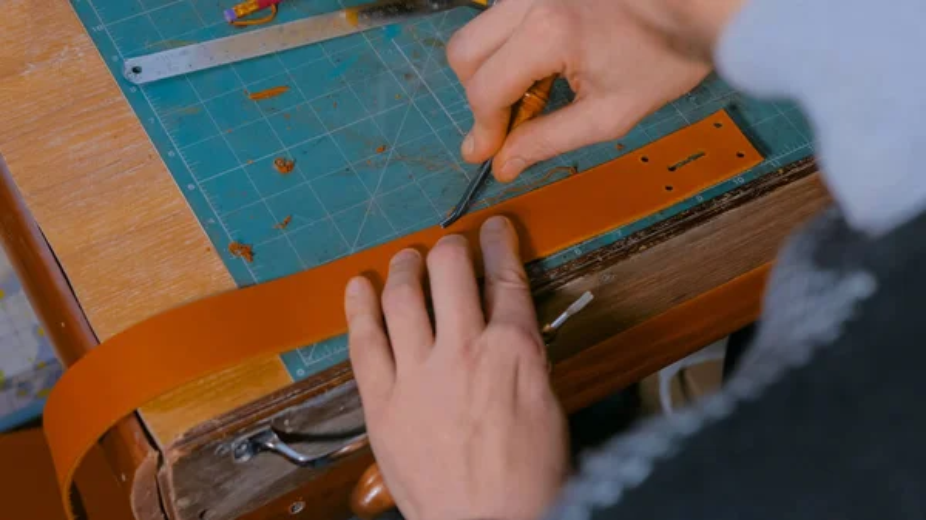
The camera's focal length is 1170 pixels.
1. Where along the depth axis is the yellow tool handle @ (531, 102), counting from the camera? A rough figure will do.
66 cm
